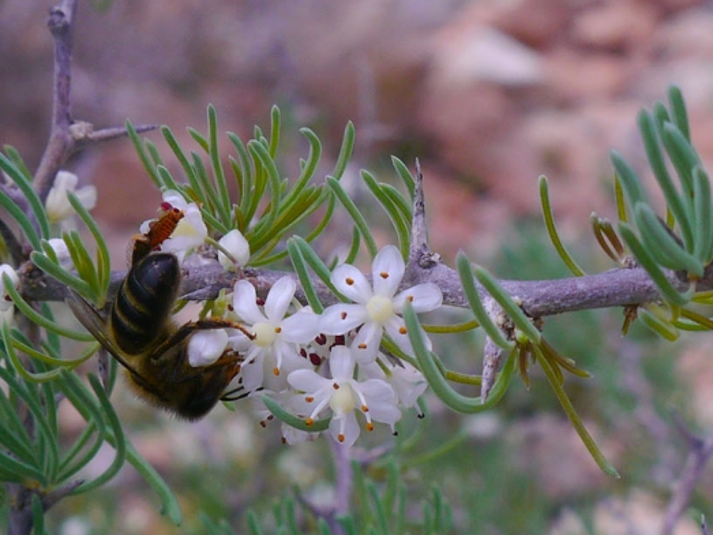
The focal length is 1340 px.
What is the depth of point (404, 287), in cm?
8.3
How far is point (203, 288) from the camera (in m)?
0.088
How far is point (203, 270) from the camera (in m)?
0.088
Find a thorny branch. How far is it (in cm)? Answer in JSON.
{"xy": [695, 476], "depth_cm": 13.1}
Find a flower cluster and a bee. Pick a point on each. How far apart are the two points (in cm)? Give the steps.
Flower cluster: pixel (326, 350), depth ≈ 8.6 cm
Bee: pixel (158, 330), depth ≈ 8.6 cm
Difference in the image plane ≈ 1.1 cm
Depth difference = 8.6 - 8.6 = 0.0 cm
Distance = √(difference in the image plane² + depth difference²) = √(1.1² + 0.0²) = 1.1 cm
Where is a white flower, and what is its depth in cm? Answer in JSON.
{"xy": [375, 303], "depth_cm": 8.1}
